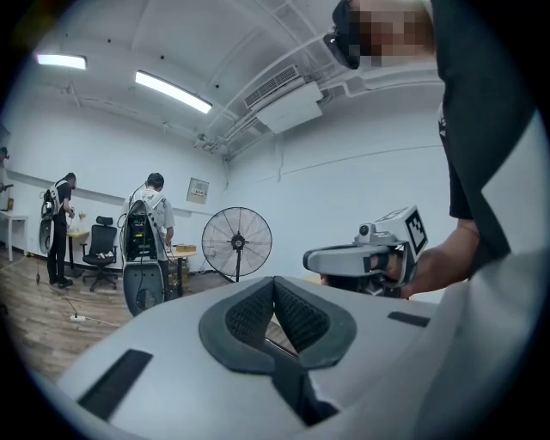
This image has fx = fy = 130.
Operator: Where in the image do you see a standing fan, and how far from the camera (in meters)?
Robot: <237, 242>, 1.37 metres
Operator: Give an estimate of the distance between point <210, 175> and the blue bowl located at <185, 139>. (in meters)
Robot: Not in the image
